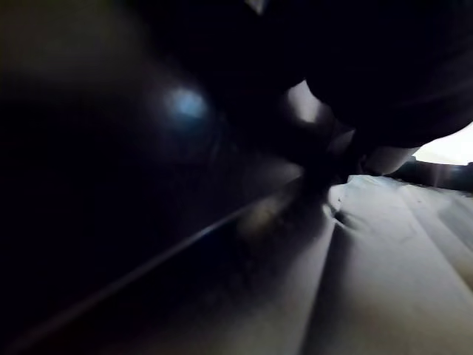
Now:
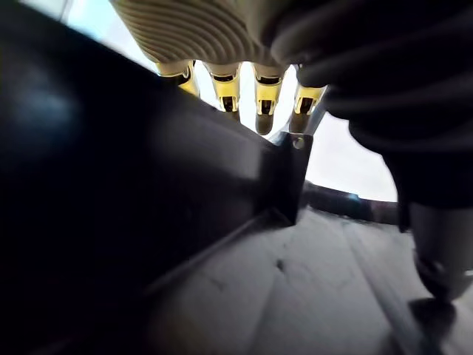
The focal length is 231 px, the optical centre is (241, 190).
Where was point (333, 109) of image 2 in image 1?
moved
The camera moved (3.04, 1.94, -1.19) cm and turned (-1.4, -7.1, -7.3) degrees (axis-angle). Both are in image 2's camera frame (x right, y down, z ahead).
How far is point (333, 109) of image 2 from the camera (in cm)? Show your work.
In image 1: it moved, so can't triangulate
Estimated depth: about 7.6 cm
